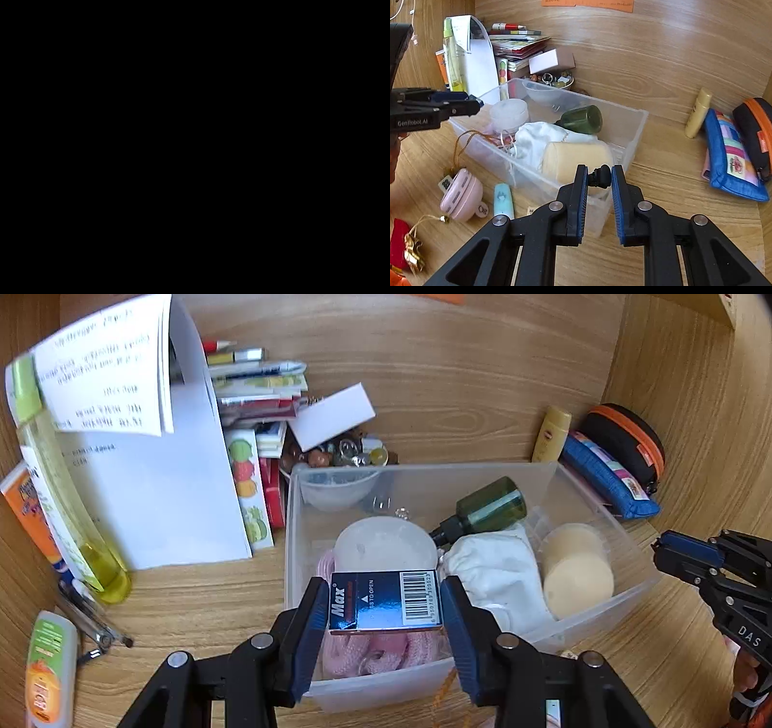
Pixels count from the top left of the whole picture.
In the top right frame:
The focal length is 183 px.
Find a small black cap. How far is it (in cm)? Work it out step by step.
Location: (600, 177)
Edges: (600, 167), (600, 187)
Size in pixels = 187 − 167 = 20 px
True size ≈ 1.4 cm
Depth = focal length × true size / size in pixels = 183 × 1.4 / 20 = 12.8 cm
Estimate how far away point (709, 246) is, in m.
0.046
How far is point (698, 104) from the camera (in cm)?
30.3
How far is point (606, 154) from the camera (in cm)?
19.2
